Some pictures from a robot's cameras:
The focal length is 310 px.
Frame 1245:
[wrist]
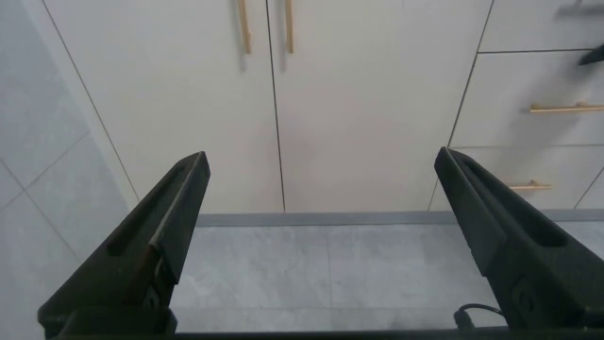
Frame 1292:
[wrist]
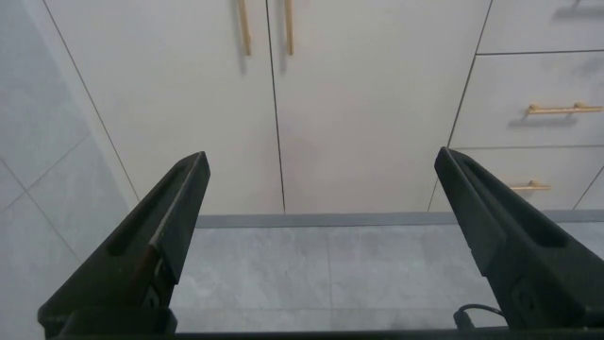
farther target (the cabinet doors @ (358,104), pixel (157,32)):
The cabinet doors @ (358,104).
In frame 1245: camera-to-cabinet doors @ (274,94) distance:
0.677 m.
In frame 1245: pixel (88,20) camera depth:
0.568 m.
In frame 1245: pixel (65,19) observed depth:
0.565 m.
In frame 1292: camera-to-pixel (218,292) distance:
0.856 m.
